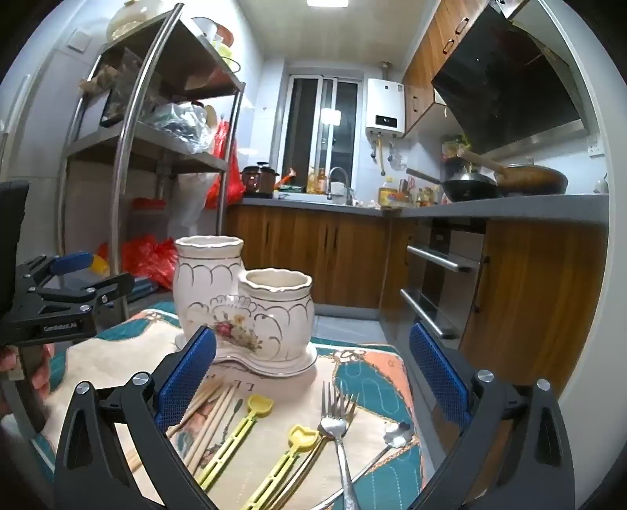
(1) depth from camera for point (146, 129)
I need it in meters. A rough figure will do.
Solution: 0.39 m, roughly.
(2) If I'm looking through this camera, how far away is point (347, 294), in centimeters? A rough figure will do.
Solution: That's 168 cm.
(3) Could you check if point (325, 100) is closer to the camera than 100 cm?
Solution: no
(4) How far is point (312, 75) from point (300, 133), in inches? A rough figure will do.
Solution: Somewhere around 29 in.
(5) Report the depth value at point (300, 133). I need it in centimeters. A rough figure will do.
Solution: About 219 cm.
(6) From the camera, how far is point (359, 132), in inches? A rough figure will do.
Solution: Roughly 84 in.
